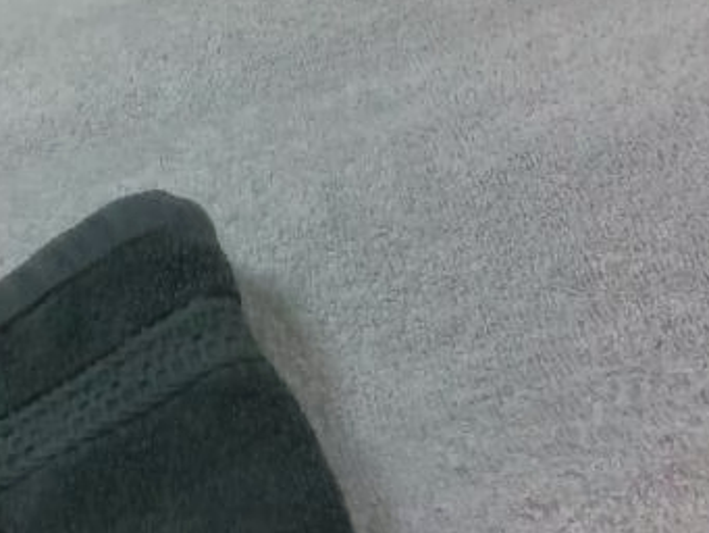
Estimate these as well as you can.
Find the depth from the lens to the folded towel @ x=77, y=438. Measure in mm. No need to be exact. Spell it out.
three hundred fifty-nine millimetres
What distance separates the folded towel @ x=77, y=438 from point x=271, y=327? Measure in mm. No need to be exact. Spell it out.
ninety millimetres
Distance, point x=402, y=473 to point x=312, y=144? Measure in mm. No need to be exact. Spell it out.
one hundred forty-three millimetres
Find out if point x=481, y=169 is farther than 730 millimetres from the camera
no
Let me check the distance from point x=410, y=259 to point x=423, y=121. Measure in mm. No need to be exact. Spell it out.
sixty-four millimetres
